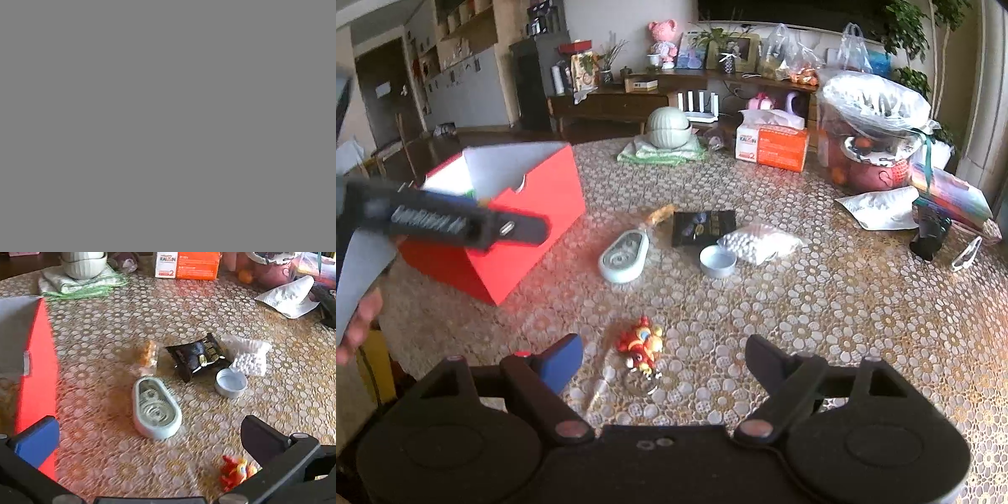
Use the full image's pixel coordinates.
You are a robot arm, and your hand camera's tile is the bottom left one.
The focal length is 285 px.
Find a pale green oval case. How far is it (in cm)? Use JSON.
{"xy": [155, 407], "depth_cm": 31.0}
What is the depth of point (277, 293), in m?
0.534
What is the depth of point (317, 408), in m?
0.329
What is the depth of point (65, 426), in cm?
29.8
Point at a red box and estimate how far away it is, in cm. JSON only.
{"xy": [38, 363], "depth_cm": 25.2}
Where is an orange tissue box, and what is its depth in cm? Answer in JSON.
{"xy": [186, 259], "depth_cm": 54.9}
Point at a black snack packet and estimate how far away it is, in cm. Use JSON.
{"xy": [197, 355], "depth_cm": 36.0}
